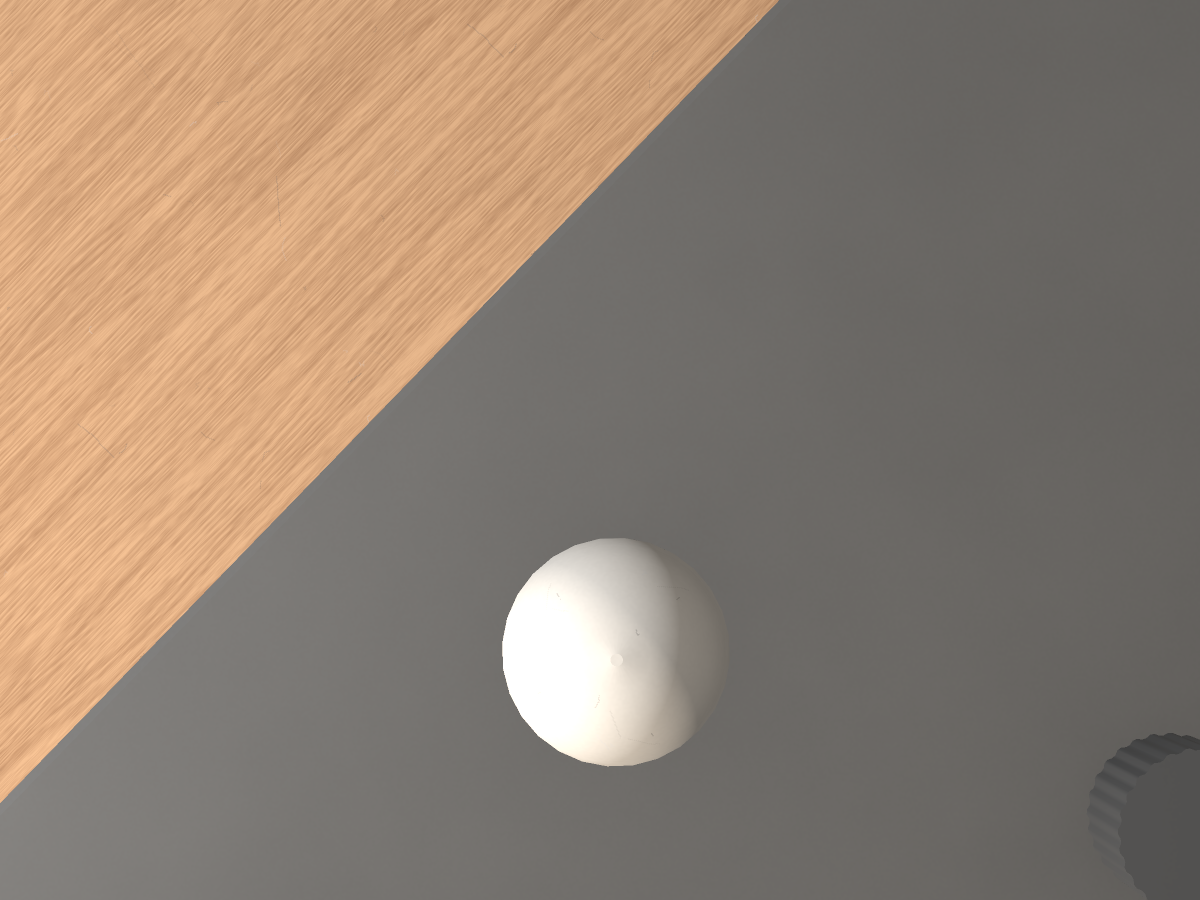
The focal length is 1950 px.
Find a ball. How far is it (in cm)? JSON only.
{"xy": [616, 652], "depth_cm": 34.6}
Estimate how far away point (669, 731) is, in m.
0.354
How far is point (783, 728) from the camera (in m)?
0.388
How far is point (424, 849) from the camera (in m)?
0.388
